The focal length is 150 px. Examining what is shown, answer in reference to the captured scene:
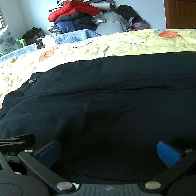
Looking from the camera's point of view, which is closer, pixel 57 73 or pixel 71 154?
pixel 71 154

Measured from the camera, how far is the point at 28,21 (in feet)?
8.38

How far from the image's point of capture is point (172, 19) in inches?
73.01

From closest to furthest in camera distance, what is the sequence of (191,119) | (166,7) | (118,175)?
(118,175)
(191,119)
(166,7)

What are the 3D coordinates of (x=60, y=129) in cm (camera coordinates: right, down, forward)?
(-6.0, 5.0, 23.1)

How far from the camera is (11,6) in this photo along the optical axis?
218.5 centimetres

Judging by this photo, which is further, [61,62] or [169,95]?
[61,62]

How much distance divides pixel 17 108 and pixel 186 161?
0.34 metres

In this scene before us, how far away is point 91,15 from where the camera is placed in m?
1.79

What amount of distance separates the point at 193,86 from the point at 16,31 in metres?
3.07

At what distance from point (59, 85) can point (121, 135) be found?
0.642ft

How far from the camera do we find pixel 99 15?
185.1 cm

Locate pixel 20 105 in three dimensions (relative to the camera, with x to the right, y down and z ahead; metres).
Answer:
(-0.184, 0.014, 0.321)

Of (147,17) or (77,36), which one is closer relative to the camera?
(77,36)

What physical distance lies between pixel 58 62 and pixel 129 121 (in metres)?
0.43

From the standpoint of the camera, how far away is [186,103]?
0.21 meters

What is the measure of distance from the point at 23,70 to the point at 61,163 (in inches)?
22.14

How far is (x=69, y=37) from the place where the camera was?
42.12 inches

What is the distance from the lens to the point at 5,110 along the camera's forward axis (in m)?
0.34

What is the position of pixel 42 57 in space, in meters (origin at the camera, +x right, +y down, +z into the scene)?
(-0.280, -0.208, 0.702)

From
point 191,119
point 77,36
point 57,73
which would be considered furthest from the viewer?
point 77,36

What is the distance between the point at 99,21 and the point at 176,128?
1.95 metres

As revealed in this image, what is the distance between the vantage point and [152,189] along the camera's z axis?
0.164 feet
